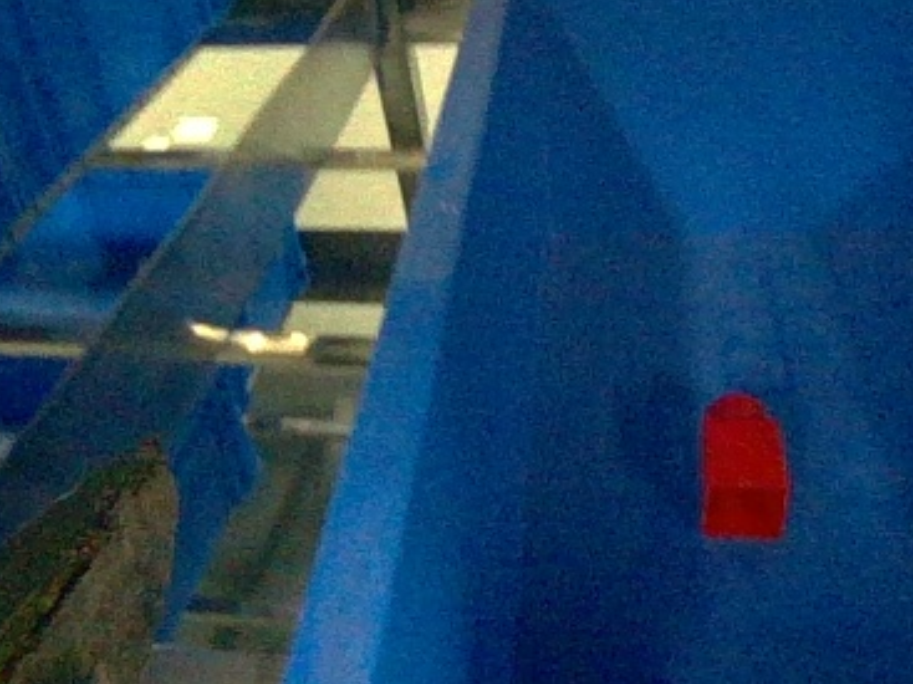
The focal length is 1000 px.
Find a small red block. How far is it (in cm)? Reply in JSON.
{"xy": [745, 468], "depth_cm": 39.5}
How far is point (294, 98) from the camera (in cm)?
71.9
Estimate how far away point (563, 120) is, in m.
0.53
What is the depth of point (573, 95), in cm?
52.2
